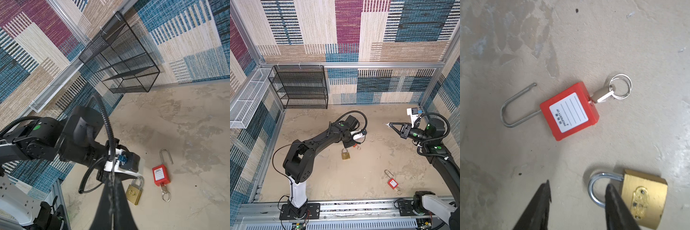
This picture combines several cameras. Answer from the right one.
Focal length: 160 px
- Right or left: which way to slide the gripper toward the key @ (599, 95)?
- Right
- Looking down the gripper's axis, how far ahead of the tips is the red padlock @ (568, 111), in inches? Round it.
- 3 in
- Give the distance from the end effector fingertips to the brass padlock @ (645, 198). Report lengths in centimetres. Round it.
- 9 cm
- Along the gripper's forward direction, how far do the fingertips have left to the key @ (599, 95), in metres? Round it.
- 0.08 m
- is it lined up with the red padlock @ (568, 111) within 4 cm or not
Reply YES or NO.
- YES
